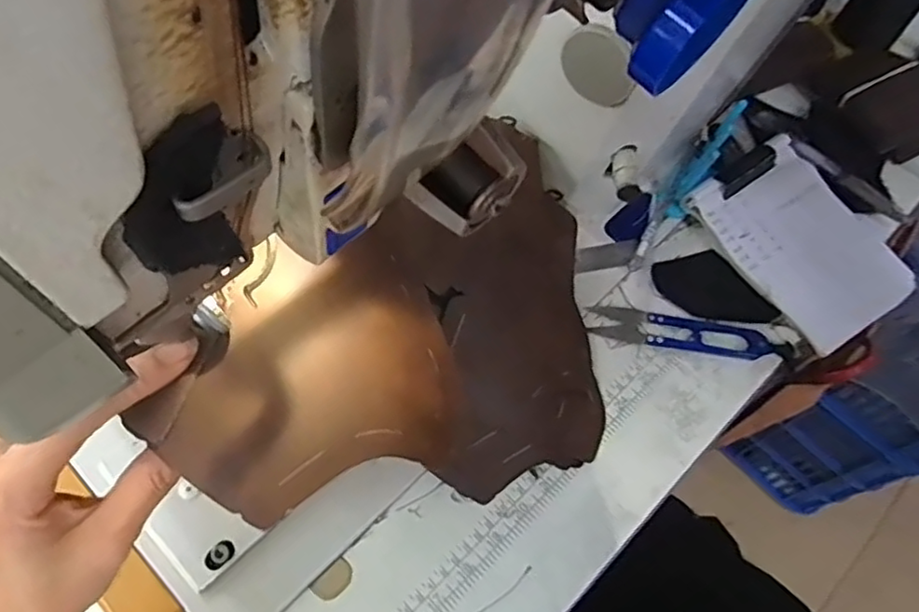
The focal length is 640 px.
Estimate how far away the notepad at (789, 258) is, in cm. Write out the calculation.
Opposite edges: (708, 181), (855, 334)
Physical size: about 15.6 cm
Size in pixels = sqrt((855 - 708)^2 + (334 - 181)^2) = 212 px
Distance = focal length * physical size / size in pixels = 640 * 15.6 / 212 = 47.1 cm
